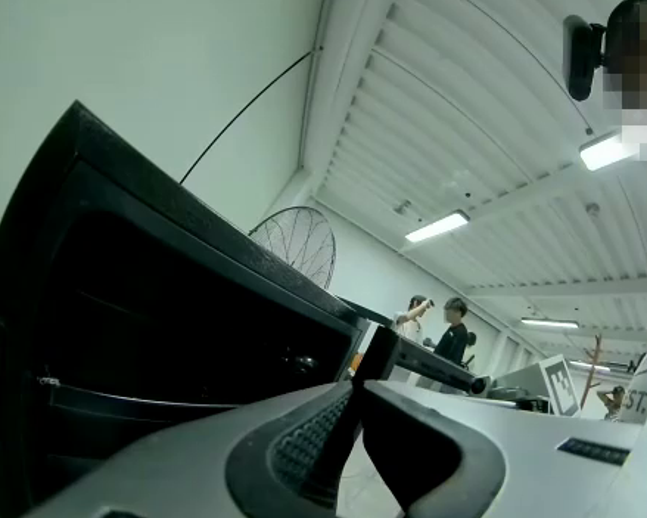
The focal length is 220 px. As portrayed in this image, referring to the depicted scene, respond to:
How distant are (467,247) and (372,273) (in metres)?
1.560

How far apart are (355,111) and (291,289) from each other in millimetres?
2339

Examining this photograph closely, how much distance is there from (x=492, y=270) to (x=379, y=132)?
274.0 cm

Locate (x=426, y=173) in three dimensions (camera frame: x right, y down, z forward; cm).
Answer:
(109.4, -94.6, 218.4)

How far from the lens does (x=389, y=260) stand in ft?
12.111

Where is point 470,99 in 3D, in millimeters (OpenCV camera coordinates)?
(1037, -1204, 1242)

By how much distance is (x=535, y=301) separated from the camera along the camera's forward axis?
271.1 cm

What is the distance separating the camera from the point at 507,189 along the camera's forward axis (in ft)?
5.500

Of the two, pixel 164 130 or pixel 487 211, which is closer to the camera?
pixel 164 130

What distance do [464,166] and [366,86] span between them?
1162mm

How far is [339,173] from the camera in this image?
9.953 feet

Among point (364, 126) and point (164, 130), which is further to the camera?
point (364, 126)

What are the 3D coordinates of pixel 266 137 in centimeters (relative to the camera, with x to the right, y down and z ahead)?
(-44.5, -91.0, 158.1)

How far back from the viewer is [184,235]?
122 millimetres

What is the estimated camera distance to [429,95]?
4.652ft

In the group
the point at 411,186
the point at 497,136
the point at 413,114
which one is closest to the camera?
the point at 497,136

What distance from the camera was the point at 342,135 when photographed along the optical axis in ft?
7.737

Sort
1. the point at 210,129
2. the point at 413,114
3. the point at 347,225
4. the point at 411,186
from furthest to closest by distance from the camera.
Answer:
the point at 347,225
the point at 411,186
the point at 413,114
the point at 210,129

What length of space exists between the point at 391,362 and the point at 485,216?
2448 millimetres

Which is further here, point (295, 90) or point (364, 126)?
point (364, 126)

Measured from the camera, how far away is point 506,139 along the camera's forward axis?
1311mm

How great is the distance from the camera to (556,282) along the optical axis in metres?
2.151

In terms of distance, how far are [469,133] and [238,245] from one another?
2103mm
